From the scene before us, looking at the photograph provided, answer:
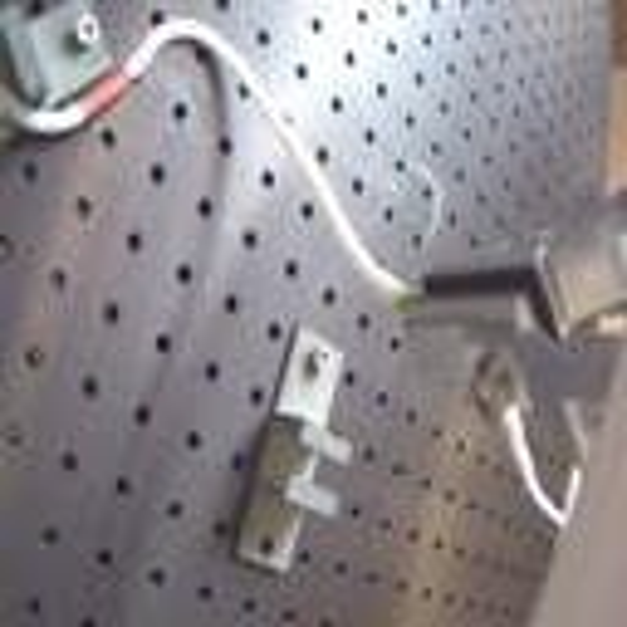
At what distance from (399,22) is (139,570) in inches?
10.69

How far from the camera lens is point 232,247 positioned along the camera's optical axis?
0.233 meters

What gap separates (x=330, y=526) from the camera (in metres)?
0.263

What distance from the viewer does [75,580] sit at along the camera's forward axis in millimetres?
188

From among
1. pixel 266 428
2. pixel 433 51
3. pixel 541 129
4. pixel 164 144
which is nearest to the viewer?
pixel 164 144

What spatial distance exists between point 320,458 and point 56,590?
13.7 cm

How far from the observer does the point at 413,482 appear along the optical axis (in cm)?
29.8

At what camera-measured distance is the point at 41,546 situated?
180mm

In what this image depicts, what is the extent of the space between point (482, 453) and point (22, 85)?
0.313 metres

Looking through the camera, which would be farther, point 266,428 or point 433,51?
point 433,51

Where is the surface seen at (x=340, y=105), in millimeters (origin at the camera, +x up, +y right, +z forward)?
(88, 12, 274)

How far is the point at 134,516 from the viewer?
0.204 metres

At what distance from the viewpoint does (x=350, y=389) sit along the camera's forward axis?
271 mm

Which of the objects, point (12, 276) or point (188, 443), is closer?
point (12, 276)

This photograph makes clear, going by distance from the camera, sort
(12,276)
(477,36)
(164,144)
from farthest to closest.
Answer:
(477,36) > (164,144) > (12,276)

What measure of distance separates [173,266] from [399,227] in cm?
13.5

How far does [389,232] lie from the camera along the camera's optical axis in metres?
0.289

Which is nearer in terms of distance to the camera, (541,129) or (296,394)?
(296,394)

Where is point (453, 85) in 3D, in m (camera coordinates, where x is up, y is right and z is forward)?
(0.117, 0.091, 0.326)

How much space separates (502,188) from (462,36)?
0.087 meters

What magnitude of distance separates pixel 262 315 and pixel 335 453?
0.193 feet

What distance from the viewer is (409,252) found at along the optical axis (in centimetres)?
29.8

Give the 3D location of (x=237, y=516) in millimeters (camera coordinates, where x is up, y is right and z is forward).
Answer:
(-70, -38, 232)
